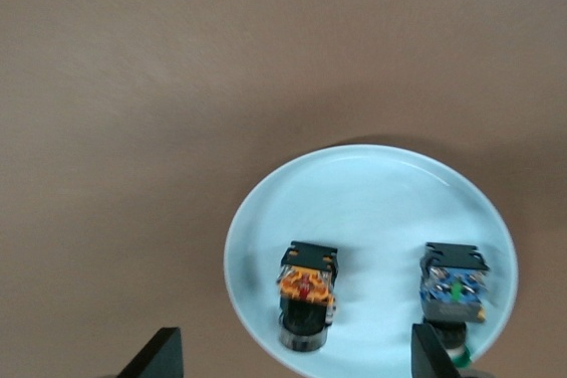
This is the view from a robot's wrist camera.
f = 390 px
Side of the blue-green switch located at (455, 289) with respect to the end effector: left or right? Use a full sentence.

From the hand's current position, the blue-green switch located at (455, 289) is to the right.

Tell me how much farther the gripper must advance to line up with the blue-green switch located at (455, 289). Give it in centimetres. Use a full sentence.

Projected onto the approach axis, the distance from the fingertips to the blue-green switch located at (455, 289) comes to 6.4 centimetres.

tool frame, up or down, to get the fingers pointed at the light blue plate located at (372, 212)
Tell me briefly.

You'd move up.

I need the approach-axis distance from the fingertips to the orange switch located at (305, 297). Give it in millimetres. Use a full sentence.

The forward distance from the fingertips along the tool axis to the orange switch located at (305, 297) is 79 millimetres.

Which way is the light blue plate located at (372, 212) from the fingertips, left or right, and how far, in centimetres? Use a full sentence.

The sideways correction needed to align the end effector with the light blue plate located at (372, 212) is 4.1 centimetres right.

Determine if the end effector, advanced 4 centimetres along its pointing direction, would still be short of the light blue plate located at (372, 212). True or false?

True

